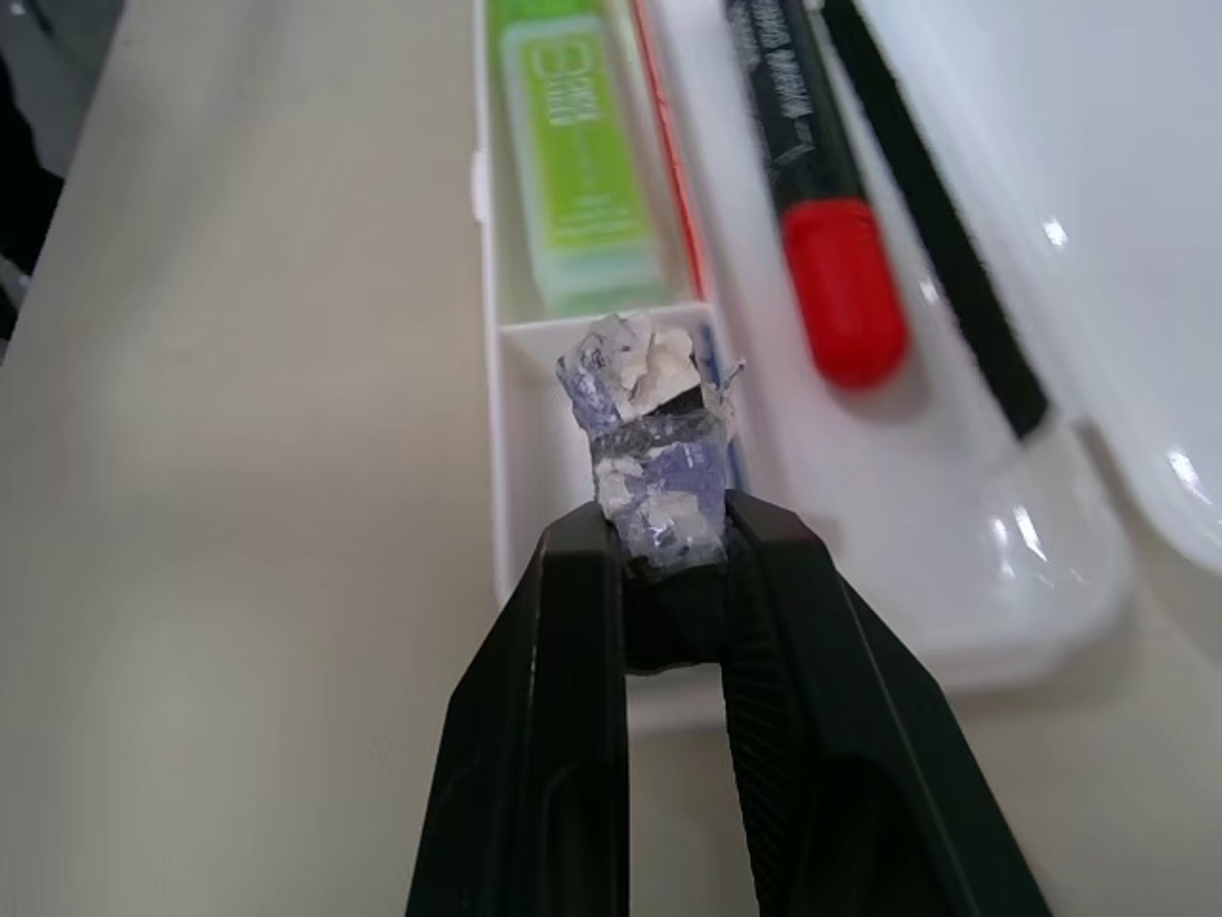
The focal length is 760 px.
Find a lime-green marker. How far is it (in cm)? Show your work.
Position in the image: (592, 237)
Edge pixels: (515, 161), (628, 140)
Size in pixels = √((628 - 515)² + (161 - 140)²) = 115 px
True size ≈ 2.2 cm
Depth = focal length · true size / size in pixels = 760 · 2.2 / 115 = 14.5 cm
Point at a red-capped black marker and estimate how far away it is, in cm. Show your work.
Position in the image: (829, 234)
Edge pixels: (775, 200), (858, 177)
Size in pixels = √((858 - 775)² + (200 - 177)²) = 86 px
True size ≈ 1.5 cm
Depth = focal length · true size / size in pixels = 760 · 1.5 / 86 = 13.3 cm
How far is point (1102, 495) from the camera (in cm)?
12.6
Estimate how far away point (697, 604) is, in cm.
8.5
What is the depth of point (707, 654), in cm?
8.5
